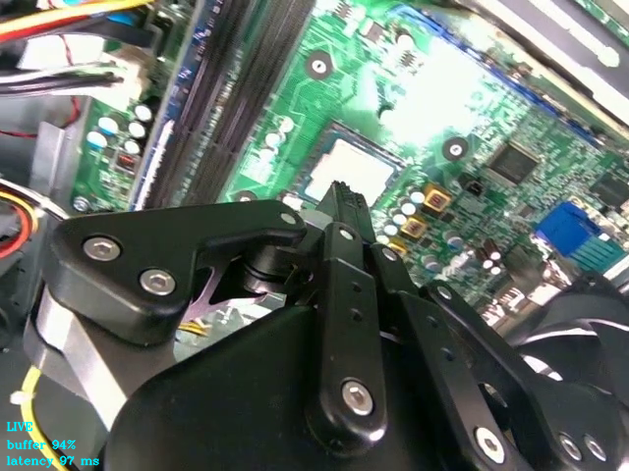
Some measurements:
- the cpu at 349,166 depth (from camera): 7.3 inches
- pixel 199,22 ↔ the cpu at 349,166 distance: 3.4 inches
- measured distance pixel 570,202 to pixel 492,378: 5.5 inches
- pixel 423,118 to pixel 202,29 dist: 4.0 inches
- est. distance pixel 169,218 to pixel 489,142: 6.1 inches
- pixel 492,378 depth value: 4.0 inches
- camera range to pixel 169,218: 3.5 inches
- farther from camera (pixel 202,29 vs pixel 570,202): Pixel 570,202
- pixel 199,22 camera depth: 5.1 inches
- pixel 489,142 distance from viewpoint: 7.2 inches
